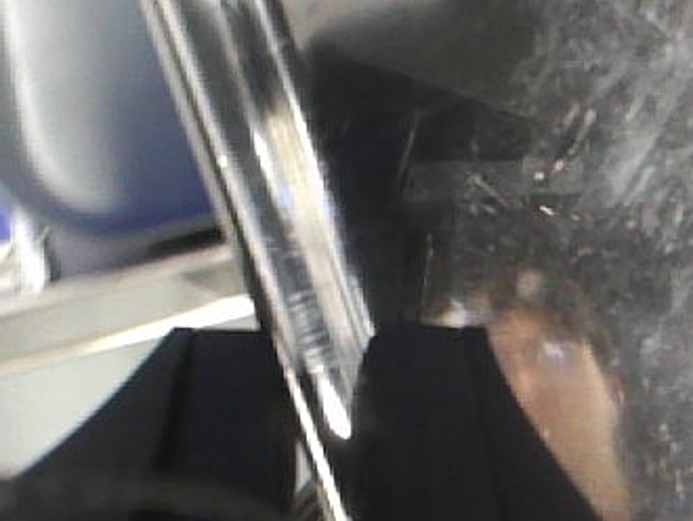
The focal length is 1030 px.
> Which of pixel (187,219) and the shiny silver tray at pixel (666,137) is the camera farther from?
Pixel (187,219).
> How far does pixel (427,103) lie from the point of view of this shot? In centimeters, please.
16.7 centimeters.
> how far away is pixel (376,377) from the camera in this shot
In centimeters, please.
10.3 centimeters.
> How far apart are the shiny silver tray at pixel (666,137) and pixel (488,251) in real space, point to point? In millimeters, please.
34 millimeters.
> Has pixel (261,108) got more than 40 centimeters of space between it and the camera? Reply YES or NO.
NO.
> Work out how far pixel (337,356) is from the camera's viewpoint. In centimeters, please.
16.7 centimeters.
